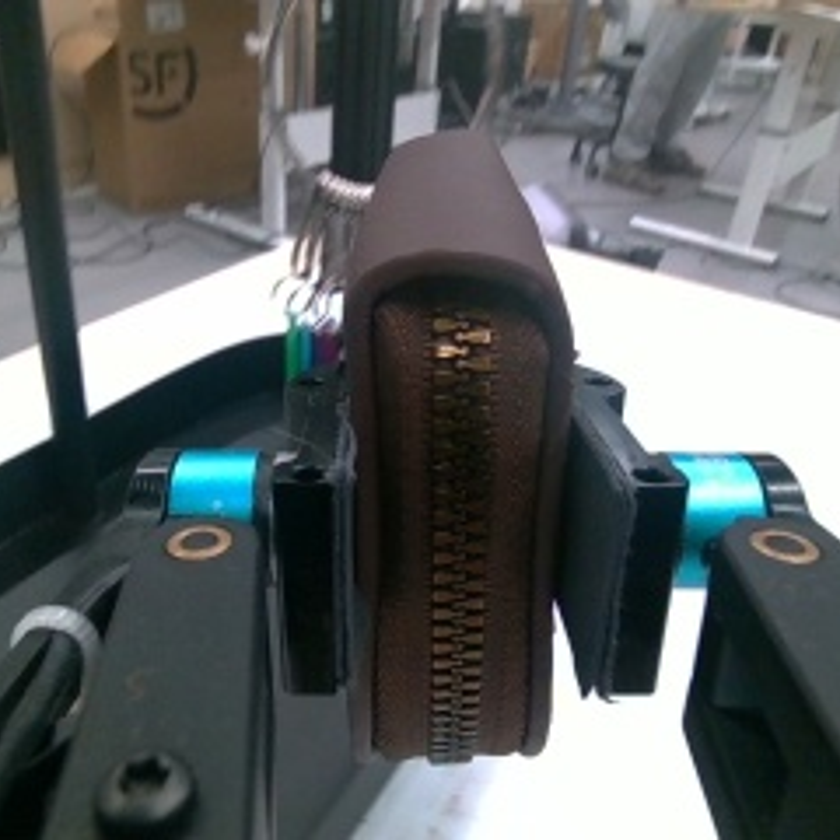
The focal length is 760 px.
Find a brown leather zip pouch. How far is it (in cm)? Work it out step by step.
Pixel: (456, 309)
Opposite edges: (358, 448), (565, 448)
Size in the image = 565 - 358 = 207 px
Real size ≈ 2.3 cm
Distance = focal length * real size / size in the image = 760 * 2.3 / 207 = 8.4 cm
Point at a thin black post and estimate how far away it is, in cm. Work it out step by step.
Pixel: (358, 131)
Opposite edges: (337, 89), (393, 91)
Size in the image = sqrt((393 - 337)^2 + (91 - 89)^2) = 56 px
Real size ≈ 9.2 cm
Distance = focal length * real size / size in the image = 760 * 9.2 / 56 = 124.9 cm
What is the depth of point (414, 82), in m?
2.61
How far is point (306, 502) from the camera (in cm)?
8.2
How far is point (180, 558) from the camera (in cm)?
7.1
